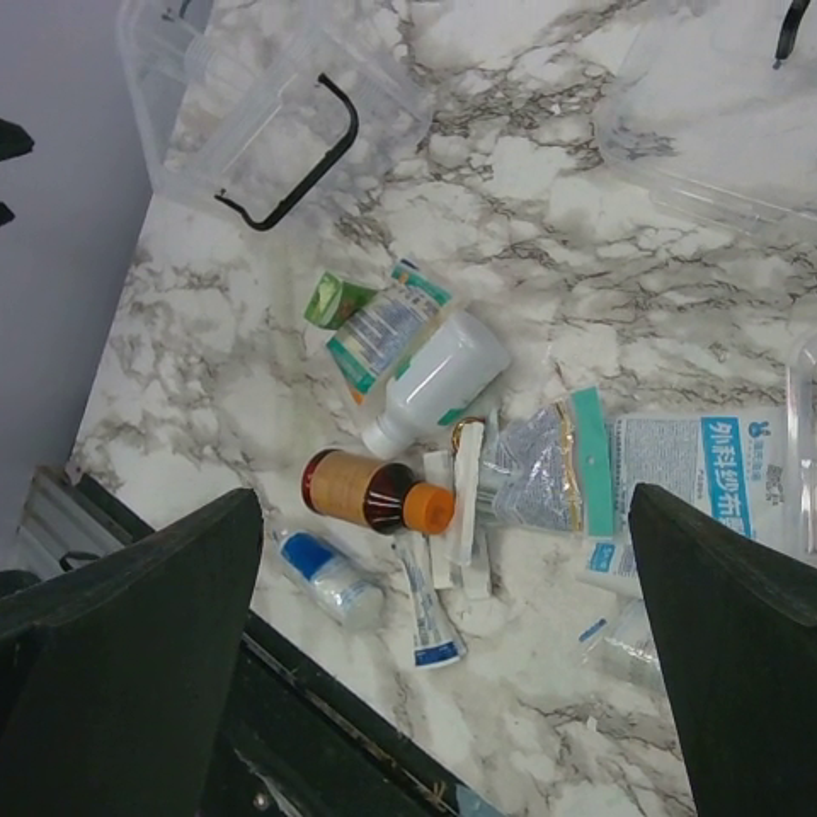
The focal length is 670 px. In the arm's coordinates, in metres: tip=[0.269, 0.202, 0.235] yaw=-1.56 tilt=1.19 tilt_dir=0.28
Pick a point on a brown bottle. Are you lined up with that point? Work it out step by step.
Brown bottle: pixel (368, 491)
Spot straight below the gripper: (714, 537)
Error right in the image ≈ -0.187 m
Error up in the image ≈ 0.034 m
Image right, in the arm's axes = (cos(yaw), sin(yaw)) = (cos(-1.56), sin(-1.56)) = (0.011, -1.000)
Image up, in the arm's axes = (-sin(yaw), cos(yaw)) = (1.000, 0.011)
Move = error right * image right + error up * image up = -0.187 * (0.011, -1.000) + 0.034 * (1.000, 0.011) = (0.032, 0.187) m
Goal = tip + move = (0.269, 0.202) + (0.032, 0.187) = (0.301, 0.389) m
Length of the move = sqrt(0.032^2 + 0.187^2) = 0.190 m
Lined up (within 0.02 m)? 0.190 >= 0.02, so no
